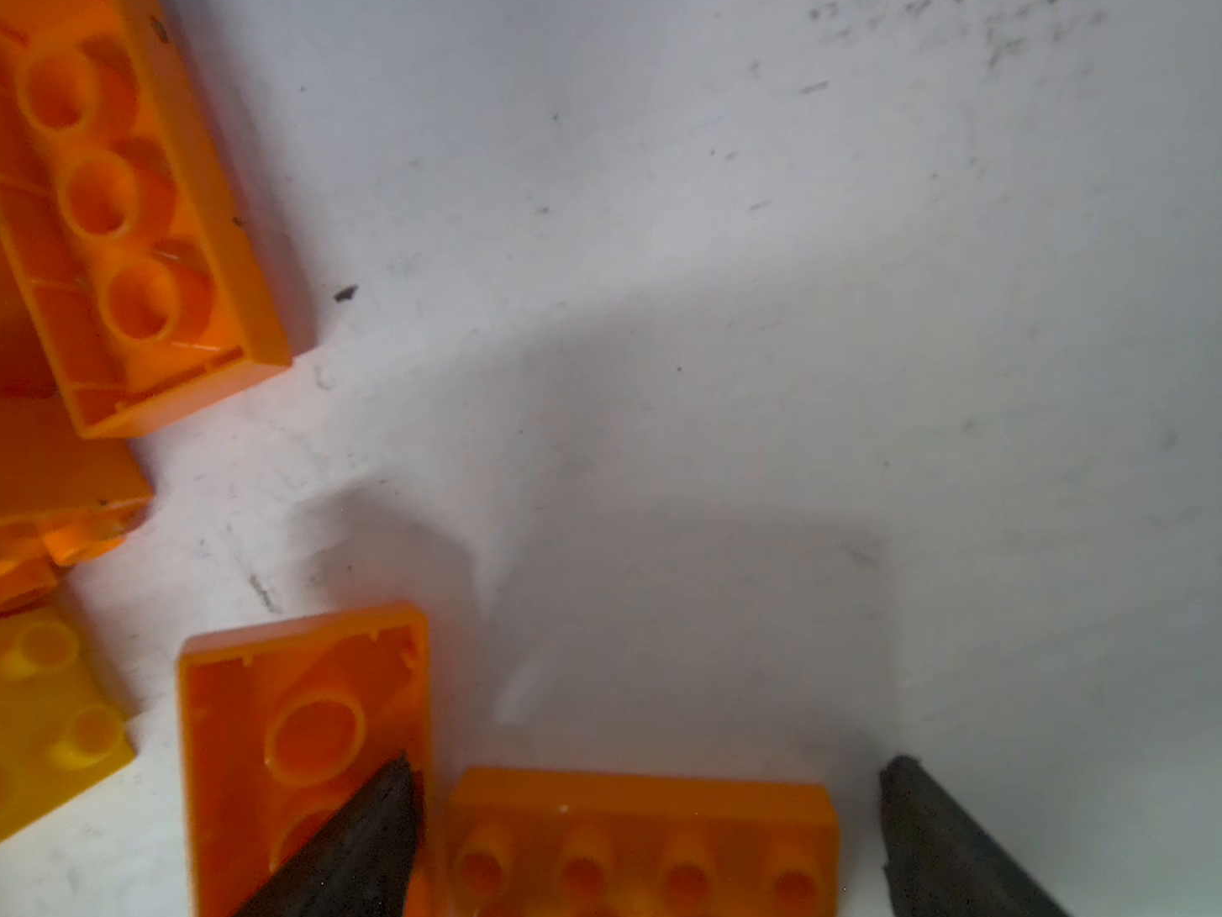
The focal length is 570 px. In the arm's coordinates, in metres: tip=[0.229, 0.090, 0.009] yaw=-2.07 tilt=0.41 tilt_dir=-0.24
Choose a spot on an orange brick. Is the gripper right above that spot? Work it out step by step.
Orange brick: at (54, 54)
Going straight down, the gripper lands at: (649, 789)
Error right in the picture: about -0.095 m
Error up in the picture: about 0.111 m
Picture right, in the arm's axes = (cos(yaw), sin(yaw)) = (cos(-2.07), sin(-2.07)) = (-0.479, -0.878)
Picture up, in the arm's axes = (-sin(yaw), cos(yaw)) = (0.878, -0.479)
Move = error right * picture right + error up * picture up = -0.095 * (-0.479, -0.878) + 0.111 * (0.878, -0.479) = (0.143, 0.030) m
Target = tip + move = (0.229, 0.090) + (0.143, 0.030) = (0.372, 0.120) m
Distance to move = sqrt(0.143^2 + 0.030^2) = 0.146 m
Lined up (within 0.02 m)? 0.146 >= 0.02, so no
